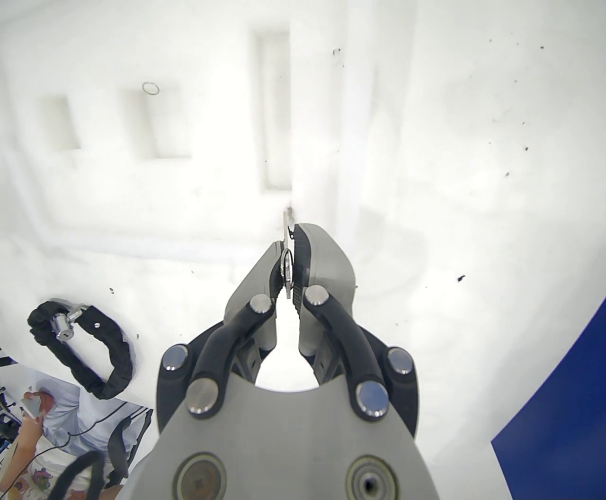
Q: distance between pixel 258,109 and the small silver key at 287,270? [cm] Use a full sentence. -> The 3D distance between pixel 258,109 and the small silver key at 287,270 comes to 10.5 centimetres.
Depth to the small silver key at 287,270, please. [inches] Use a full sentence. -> From the viewpoint of this photo, the small silver key at 287,270 is 4.3 inches away.
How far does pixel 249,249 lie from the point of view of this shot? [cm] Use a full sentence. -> Pixel 249,249 appears at a camera distance of 18.5 centimetres.
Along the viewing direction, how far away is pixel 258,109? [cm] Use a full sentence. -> Pixel 258,109 sits 14.3 centimetres from the camera.
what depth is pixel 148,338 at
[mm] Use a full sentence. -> Pixel 148,338 lies at roughly 317 millimetres from the camera.
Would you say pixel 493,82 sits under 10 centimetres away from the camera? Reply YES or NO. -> NO.
